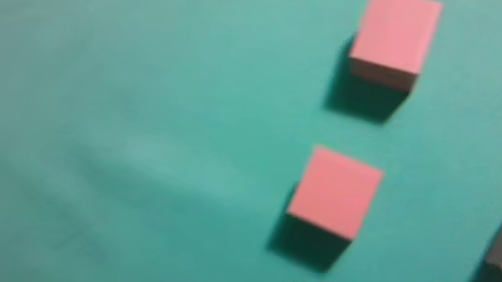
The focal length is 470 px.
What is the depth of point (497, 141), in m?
0.216
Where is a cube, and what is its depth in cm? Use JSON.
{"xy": [335, 191], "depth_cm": 19.6}
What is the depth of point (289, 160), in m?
0.225
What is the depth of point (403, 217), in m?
0.219
